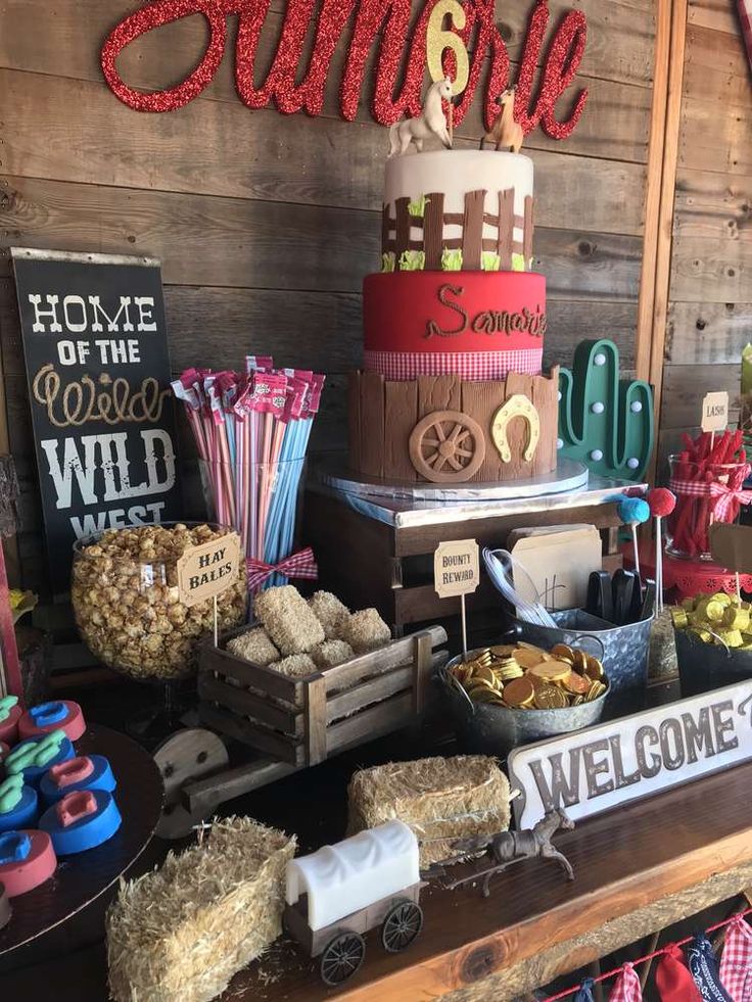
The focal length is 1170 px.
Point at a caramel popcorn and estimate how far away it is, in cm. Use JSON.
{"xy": [146, 601], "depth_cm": 115.4}
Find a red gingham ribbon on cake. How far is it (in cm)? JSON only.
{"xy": [454, 363], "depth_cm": 129.1}
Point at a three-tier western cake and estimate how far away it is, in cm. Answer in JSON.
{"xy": [454, 327], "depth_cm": 128.5}
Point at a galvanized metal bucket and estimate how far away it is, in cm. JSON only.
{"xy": [510, 721], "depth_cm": 107.6}
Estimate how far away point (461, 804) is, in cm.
101.3
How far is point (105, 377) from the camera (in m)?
1.359
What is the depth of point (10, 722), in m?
1.029
